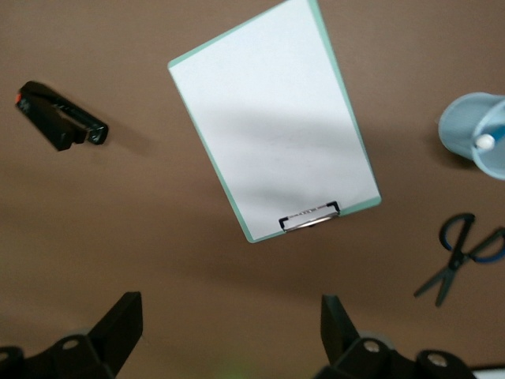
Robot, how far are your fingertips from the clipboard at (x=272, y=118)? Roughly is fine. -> It measures 13 inches.
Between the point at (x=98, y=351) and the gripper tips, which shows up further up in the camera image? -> The gripper tips are further up in the camera image.
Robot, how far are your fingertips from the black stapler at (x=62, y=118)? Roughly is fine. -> It measures 16 inches.
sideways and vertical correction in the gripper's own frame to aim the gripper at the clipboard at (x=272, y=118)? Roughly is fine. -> Go 2 inches right and 5 inches up.
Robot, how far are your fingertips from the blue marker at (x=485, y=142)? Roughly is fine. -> It measures 12 inches.
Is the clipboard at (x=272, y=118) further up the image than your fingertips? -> Yes.
